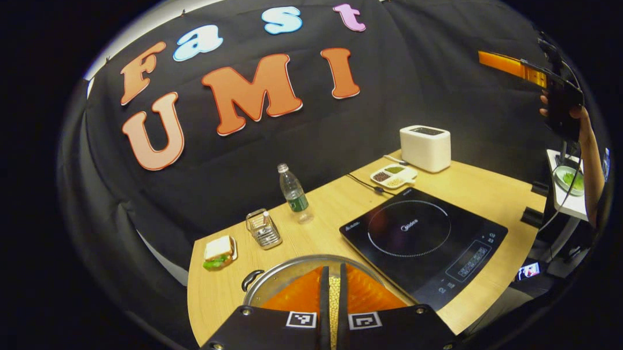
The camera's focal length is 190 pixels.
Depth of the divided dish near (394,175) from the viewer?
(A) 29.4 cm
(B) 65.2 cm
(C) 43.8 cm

B

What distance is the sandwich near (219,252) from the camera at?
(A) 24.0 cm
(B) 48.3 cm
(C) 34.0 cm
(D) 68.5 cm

B

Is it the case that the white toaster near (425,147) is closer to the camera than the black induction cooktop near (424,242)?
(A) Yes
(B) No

B

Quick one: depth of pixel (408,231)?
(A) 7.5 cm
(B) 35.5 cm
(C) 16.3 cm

B

